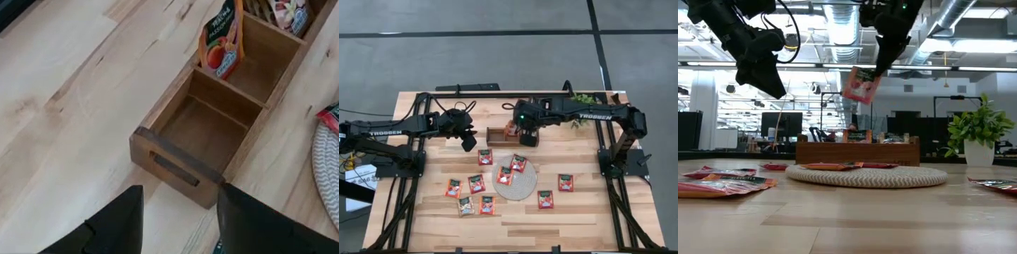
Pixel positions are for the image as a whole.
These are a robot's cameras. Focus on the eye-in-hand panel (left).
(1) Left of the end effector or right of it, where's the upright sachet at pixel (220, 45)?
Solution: right
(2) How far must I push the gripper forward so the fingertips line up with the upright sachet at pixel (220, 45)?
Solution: roughly 173 mm
